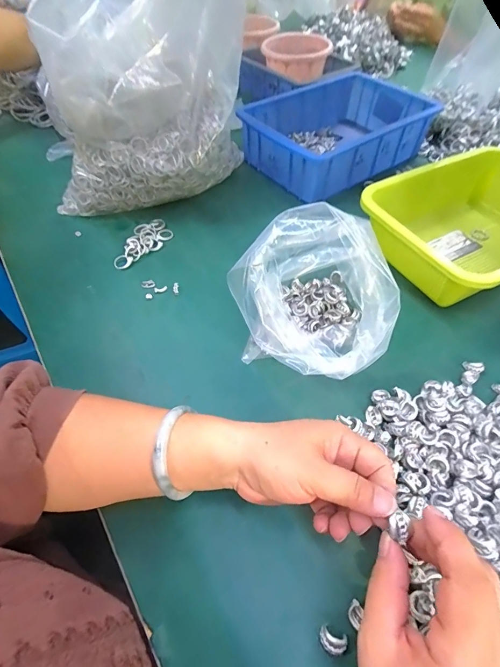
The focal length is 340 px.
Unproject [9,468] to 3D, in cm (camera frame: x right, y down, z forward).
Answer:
(-15.8, 8.9, 22.3)

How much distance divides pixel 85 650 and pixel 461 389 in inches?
14.21

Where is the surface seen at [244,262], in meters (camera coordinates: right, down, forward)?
(-0.005, -0.065, 0.312)

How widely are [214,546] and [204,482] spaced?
0.206 ft

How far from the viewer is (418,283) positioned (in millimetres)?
402

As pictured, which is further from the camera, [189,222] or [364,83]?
[364,83]

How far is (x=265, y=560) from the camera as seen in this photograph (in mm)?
262

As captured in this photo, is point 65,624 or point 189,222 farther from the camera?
point 189,222

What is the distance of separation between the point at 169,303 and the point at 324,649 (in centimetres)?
35.0

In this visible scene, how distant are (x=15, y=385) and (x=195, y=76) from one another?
1.279 ft

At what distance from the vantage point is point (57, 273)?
447 mm

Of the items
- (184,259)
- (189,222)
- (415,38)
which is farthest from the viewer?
(415,38)

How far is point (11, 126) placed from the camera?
0.701 meters

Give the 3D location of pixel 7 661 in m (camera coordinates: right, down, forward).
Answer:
(-0.110, 0.149, 0.154)

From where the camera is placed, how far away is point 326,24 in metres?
0.890

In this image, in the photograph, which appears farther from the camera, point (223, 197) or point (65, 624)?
point (223, 197)

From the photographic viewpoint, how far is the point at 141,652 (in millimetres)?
219

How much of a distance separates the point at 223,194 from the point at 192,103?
165 millimetres

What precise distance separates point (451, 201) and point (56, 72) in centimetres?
54.4

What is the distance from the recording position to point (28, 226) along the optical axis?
51.0cm

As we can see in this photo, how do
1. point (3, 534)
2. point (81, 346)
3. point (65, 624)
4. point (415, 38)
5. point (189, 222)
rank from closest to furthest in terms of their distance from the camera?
point (65, 624) → point (3, 534) → point (81, 346) → point (189, 222) → point (415, 38)

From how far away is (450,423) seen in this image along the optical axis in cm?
31.0

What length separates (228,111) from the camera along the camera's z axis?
1.472ft
